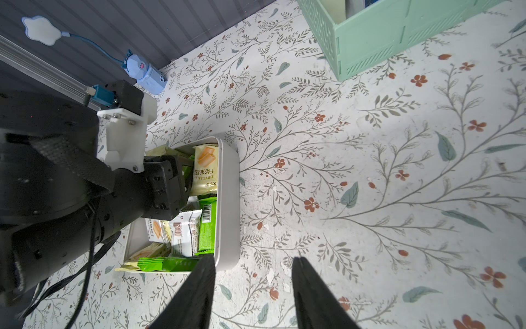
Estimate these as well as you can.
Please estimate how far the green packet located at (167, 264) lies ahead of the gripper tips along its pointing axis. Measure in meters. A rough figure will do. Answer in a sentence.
Along where the gripper points, the separation between its tips and the green packet located at (167, 264) is 0.10 meters.
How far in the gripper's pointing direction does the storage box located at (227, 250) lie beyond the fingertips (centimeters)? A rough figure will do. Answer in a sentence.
Looking down the gripper's axis, the fingertips are behind the storage box located at (227, 250) by 11 centimeters.
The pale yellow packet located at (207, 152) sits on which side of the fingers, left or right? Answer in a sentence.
To line up with the pale yellow packet located at (207, 152), the gripper must shift left.
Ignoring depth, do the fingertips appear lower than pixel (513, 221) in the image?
Yes.
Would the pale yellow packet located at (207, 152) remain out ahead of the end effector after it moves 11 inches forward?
No.
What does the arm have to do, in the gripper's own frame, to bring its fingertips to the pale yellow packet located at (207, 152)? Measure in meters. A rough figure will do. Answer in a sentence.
The fingertips will meet the pale yellow packet located at (207, 152) after a gripper-frame move of 0.08 meters left, 0.03 meters down and 0.21 meters forward.
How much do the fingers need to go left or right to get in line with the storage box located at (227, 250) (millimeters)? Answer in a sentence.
The off-center distance of the storage box located at (227, 250) from the gripper centerline is 38 millimeters left.
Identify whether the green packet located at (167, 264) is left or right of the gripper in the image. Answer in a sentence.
In this image, the green packet located at (167, 264) sits on the gripper's left.
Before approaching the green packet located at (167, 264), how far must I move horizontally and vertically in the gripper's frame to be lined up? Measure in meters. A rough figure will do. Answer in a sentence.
To line the gripper up with the green packet located at (167, 264) in its own frame, it should move 0.12 meters left and 0.14 meters down.
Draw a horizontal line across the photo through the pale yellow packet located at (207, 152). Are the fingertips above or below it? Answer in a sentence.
In the photo, the fingertips are below the pale yellow packet located at (207, 152).
